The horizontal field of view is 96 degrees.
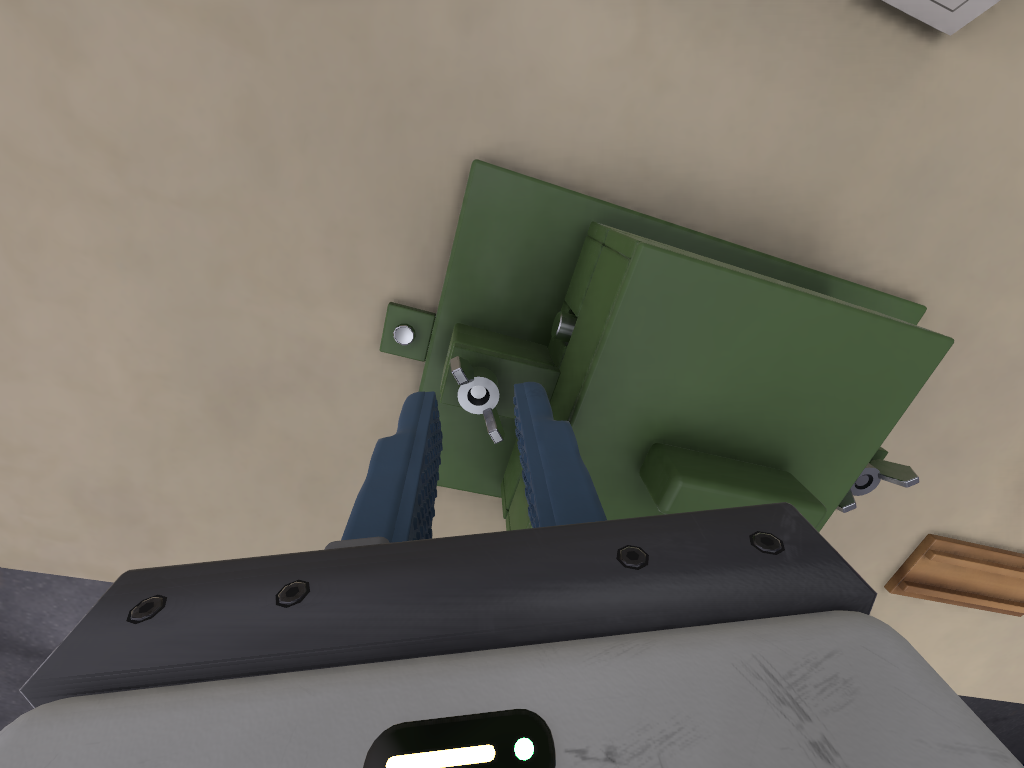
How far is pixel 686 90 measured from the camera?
7.23 inches

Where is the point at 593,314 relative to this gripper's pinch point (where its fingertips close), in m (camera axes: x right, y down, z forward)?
(0.042, -0.035, 0.001)

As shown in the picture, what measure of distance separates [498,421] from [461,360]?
0.098 ft

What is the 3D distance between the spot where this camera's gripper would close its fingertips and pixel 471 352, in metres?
0.029

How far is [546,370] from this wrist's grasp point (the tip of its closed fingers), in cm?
3.9

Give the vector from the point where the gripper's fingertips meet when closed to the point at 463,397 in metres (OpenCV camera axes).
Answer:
(-0.006, -0.005, 0.012)

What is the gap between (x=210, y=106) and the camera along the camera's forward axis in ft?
0.572

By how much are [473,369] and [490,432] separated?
0.026 m

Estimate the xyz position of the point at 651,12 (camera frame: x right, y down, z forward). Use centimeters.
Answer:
(5.3, -14.0, 17.2)

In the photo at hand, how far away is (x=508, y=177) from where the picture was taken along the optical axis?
0.185 metres

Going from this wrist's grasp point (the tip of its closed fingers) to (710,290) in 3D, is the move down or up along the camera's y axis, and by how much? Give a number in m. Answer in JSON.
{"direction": "up", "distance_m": 0.040}

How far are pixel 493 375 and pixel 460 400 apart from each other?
0.054ft

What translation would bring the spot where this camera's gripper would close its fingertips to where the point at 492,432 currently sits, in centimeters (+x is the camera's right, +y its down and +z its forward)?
(0.5, 0.8, 0.8)

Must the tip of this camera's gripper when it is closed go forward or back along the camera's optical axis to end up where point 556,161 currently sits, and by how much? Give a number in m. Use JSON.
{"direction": "forward", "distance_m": 0.028}

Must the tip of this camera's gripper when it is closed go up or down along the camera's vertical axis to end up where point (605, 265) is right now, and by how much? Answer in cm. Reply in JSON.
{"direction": "up", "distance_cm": 5.2}

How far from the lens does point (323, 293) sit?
0.207 m

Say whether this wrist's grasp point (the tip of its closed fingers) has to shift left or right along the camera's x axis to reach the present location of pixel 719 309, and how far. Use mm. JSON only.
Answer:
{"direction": "right", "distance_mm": 80}

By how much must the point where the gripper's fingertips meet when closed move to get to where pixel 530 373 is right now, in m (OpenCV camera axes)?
(0.020, -0.014, 0.024)

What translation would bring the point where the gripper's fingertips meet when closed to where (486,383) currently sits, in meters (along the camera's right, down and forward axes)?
(0.003, -0.010, 0.010)

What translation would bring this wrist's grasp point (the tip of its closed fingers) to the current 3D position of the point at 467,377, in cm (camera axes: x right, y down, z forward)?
(-0.3, -1.2, -0.1)
